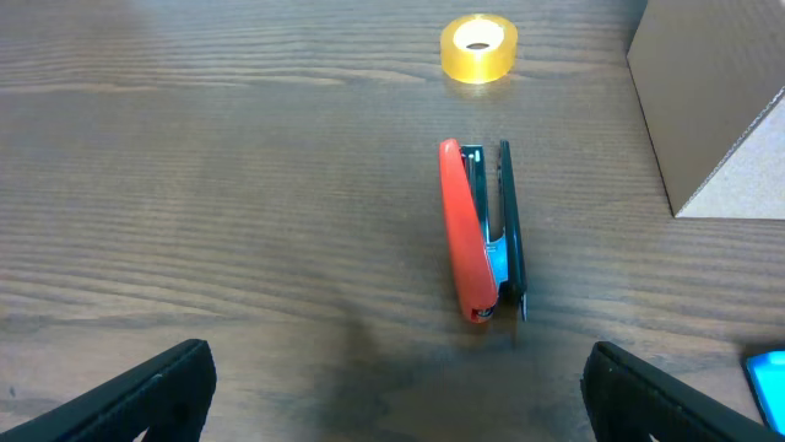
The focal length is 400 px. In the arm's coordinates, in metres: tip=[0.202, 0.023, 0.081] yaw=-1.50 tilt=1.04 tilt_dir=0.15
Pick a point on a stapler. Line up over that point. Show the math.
Stapler: at (488, 270)
Spot straight below the gripper: (417, 415)
Gap right in the image ≈ 0.034 m
Gap up in the image ≈ 0.056 m
Image right, in the arm's axes = (cos(yaw), sin(yaw)) = (cos(-1.50), sin(-1.50)) = (0.071, -0.997)
Image up, in the arm's axes = (-sin(yaw), cos(yaw)) = (0.997, 0.071)
Move = gap right × image right + gap up × image up = 0.034 × (0.071, -0.997) + 0.056 × (0.997, 0.071) = (0.058, -0.030) m
Goal = tip + move = (0.202, 0.023) + (0.058, -0.030) = (0.260, -0.007) m
Length of the move = √(0.058² + (-0.030)²) = 0.065 m
Already lined up (within 0.02 m)? 0.065 ≥ 0.02, so no
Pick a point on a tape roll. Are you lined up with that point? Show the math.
Tape roll: at (481, 34)
Spot straight below the gripper: (417, 415)
Gap right in the image ≈ 0.051 m
Gap up in the image ≈ 0.237 m
Image right, in the arm's axes = (cos(yaw), sin(yaw)) = (cos(-1.50), sin(-1.50)) = (0.071, -0.997)
Image up, in the arm's axes = (-sin(yaw), cos(yaw)) = (0.997, 0.071)
Move = gap right × image right + gap up × image up = 0.051 × (0.071, -0.997) + 0.237 × (0.997, 0.071) = (0.240, -0.034) m
Goal = tip + move = (0.202, 0.023) + (0.240, -0.034) = (0.442, -0.011) m
Length of the move = √(0.240² + (-0.034)²) = 0.242 m
Lined up (within 0.02 m)? 0.242 ≥ 0.02, so no
